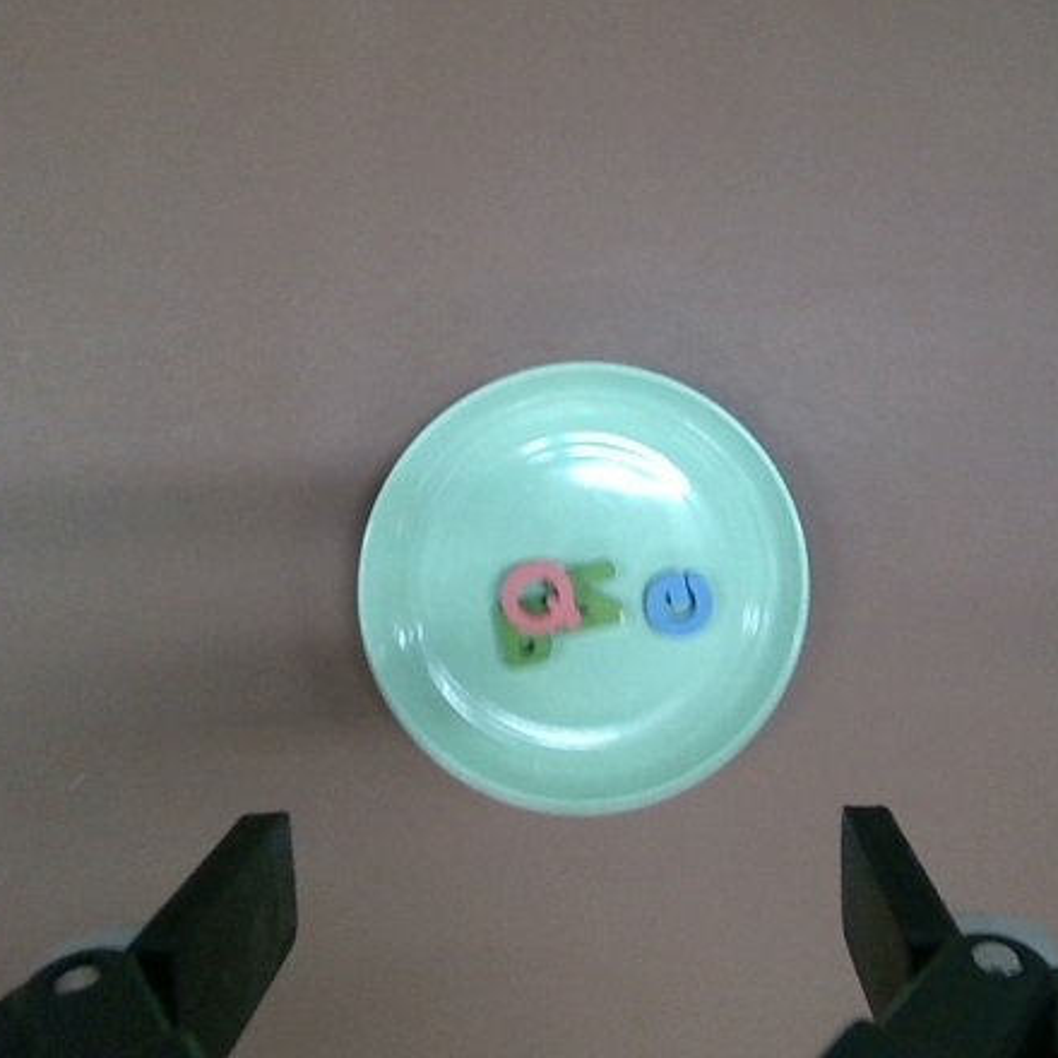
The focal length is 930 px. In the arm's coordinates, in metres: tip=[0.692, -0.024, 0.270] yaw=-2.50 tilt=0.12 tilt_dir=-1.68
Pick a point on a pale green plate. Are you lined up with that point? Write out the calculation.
Pale green plate: pixel (566, 462)
Spot straight below the gripper: (551, 605)
Error right in the image ≈ 0.009 m
Error up in the image ≈ 0.063 m
Image right, in the arm's axes = (cos(yaw), sin(yaw)) = (cos(-2.50), sin(-2.50)) = (-0.801, -0.598)
Image up, in the arm's axes = (-sin(yaw), cos(yaw)) = (0.598, -0.801)
Move = error right × image right + error up × image up = 0.009 × (-0.801, -0.598) + 0.063 × (0.598, -0.801) = (0.030, -0.056) m
Goal = tip + move = (0.692, -0.024) + (0.030, -0.056) = (0.722, -0.080) m
Distance to move = √(0.030² + (-0.056)²) = 0.064 m
Lined up (within 0.02 m)? 0.064 ≥ 0.02, so no
